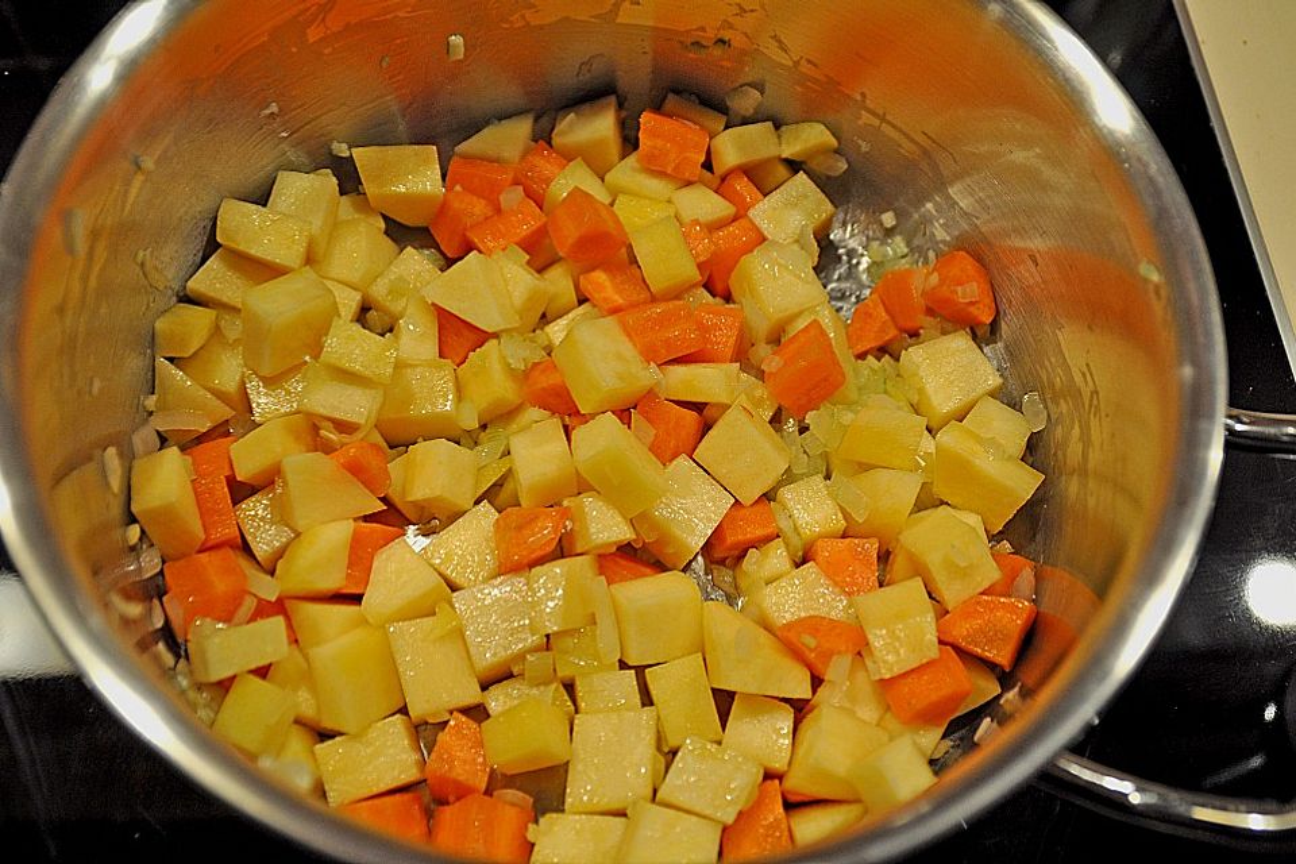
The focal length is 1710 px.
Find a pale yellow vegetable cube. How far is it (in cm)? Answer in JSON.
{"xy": [166, 502], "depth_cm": 28.8}
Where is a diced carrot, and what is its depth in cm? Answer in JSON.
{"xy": [988, 628], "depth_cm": 29.5}
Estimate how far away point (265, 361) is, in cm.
30.3
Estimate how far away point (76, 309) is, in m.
0.282
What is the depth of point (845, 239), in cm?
34.4
